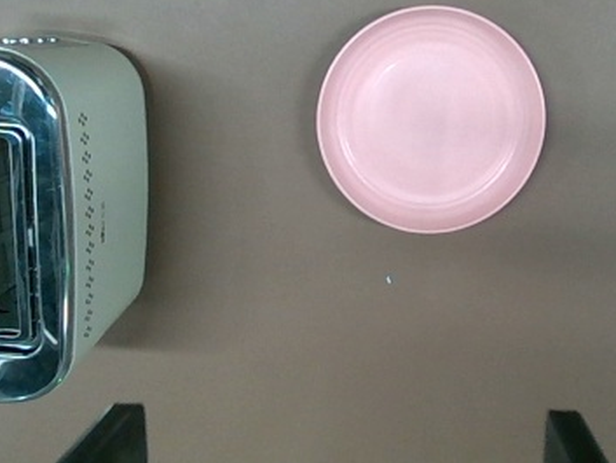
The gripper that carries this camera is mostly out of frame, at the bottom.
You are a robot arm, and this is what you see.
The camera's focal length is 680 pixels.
distance from fingertips to the toaster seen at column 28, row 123: 36.0 cm
